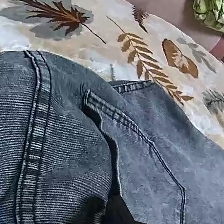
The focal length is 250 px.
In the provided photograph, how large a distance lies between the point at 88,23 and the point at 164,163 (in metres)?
0.219

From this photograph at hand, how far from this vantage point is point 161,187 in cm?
21.0

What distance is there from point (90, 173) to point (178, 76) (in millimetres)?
358

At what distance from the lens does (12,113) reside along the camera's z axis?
4.73 inches

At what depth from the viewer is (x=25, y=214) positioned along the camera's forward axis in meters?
0.103

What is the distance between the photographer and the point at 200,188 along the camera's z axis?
0.840ft

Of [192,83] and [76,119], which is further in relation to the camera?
[192,83]

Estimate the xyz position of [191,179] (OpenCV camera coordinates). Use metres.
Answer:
(0.090, 0.069, 0.254)

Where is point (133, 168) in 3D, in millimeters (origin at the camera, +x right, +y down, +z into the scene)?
(18, 43, 188)

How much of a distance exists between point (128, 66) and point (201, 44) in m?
0.544

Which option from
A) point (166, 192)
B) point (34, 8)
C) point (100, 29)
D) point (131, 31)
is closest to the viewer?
point (166, 192)

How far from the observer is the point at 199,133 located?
304 millimetres

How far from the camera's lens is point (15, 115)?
12.1 centimetres

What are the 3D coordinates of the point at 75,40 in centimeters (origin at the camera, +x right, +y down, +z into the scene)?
(-4.0, -8.5, 28.1)

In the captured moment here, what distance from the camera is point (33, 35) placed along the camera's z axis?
239mm

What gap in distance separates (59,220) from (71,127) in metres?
0.054

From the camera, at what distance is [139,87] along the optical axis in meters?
0.257

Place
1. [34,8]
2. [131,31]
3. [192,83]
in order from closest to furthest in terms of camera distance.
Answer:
[34,8], [131,31], [192,83]

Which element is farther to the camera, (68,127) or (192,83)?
(192,83)

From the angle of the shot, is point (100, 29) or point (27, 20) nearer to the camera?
point (27, 20)

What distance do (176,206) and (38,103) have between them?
15.4cm

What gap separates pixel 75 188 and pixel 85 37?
0.218 meters

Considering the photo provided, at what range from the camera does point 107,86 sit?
19.7 cm
